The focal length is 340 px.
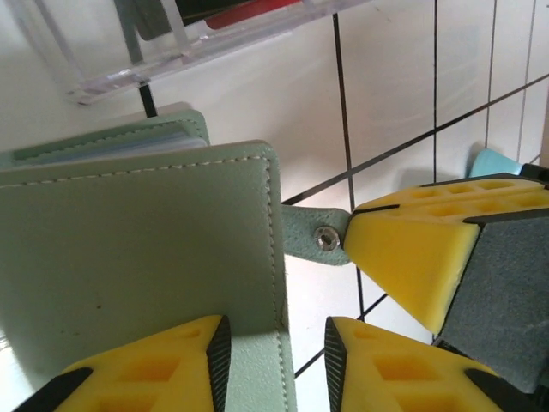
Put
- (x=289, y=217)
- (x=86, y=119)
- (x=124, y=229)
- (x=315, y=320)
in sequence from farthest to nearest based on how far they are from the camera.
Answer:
(x=315, y=320), (x=289, y=217), (x=86, y=119), (x=124, y=229)

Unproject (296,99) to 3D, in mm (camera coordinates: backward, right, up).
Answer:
(-154, 11, 49)

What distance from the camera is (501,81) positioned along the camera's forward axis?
31.3 centimetres

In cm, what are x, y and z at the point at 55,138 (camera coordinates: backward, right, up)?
(-9.8, -6.3, 2.0)

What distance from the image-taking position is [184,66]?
118mm

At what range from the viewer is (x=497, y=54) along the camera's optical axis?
294 mm

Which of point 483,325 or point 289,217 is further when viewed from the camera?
point 289,217

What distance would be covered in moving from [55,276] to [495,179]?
0.483 ft

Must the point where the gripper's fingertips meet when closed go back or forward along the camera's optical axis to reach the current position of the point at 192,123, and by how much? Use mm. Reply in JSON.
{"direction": "forward", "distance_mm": 30}

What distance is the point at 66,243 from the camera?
3.21 inches

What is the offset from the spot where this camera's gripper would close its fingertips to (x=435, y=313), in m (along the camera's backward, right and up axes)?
(-0.003, 0.045, 0.004)

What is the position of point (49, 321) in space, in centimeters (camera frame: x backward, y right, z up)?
(-8.9, -5.9, -3.0)

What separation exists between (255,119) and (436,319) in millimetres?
99

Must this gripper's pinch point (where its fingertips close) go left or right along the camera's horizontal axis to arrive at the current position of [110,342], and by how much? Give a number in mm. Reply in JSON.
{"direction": "left", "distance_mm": 46}

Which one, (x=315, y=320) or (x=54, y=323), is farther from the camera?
(x=315, y=320)

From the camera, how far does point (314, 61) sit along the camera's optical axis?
6.18 inches

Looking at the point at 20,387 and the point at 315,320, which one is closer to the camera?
the point at 20,387

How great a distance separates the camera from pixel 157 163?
3.03 inches

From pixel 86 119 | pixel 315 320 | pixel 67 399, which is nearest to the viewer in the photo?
pixel 67 399

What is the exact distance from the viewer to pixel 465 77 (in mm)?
263

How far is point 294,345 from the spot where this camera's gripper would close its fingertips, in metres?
0.101

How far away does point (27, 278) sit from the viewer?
0.084 metres

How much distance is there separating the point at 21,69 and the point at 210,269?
0.242 ft

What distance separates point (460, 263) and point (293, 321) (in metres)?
0.109

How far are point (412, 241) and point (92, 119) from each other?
103 mm

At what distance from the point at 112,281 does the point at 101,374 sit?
29 mm

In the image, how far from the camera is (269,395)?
100 millimetres
